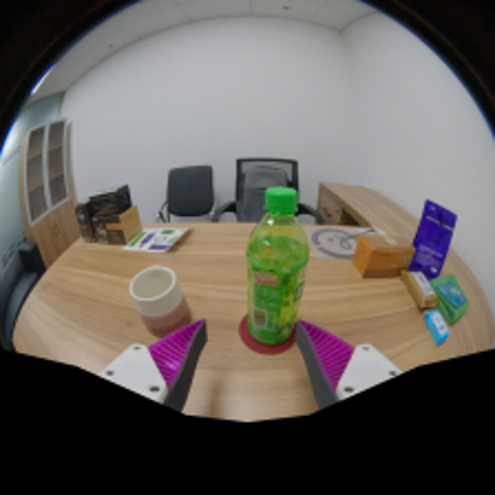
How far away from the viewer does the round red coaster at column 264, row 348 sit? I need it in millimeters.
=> Approximately 239 mm.
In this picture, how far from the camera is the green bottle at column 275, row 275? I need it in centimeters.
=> Approximately 17.4 cm.
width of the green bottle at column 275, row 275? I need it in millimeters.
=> Approximately 54 mm.
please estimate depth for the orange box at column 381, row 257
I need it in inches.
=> Approximately 13.2 in.
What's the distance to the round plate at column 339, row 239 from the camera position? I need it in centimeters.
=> Approximately 50.9 cm.
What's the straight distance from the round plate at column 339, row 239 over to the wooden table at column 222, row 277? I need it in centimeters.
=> Approximately 34.7 cm.
